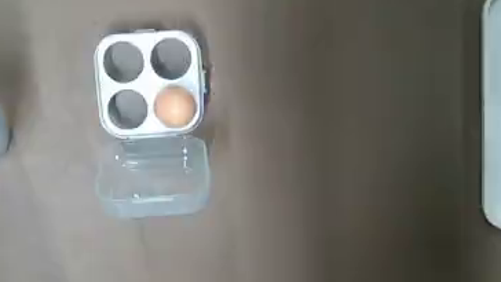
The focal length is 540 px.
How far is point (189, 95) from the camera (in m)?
0.516
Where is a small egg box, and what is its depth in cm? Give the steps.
Location: (145, 62)
Edge pixels: (97, 87), (204, 79)
Size in pixels = sqrt((204 - 97)^2 + (87 - 79)^2) = 107 px
Physical size: about 10.5 cm
Distance from the camera = focal length * physical size / size in pixels = 540 * 10.5 / 107 = 53.0 cm
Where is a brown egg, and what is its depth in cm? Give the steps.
Location: (175, 103)
Edge pixels: (160, 92), (189, 121)
Size in pixels = sqrt((189 - 160)^2 + (121 - 92)^2) = 41 px
Physical size: about 4.0 cm
Distance from the camera = focal length * physical size / size in pixels = 540 * 4.0 / 41 = 52.7 cm
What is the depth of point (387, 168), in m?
0.578
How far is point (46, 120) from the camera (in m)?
0.564
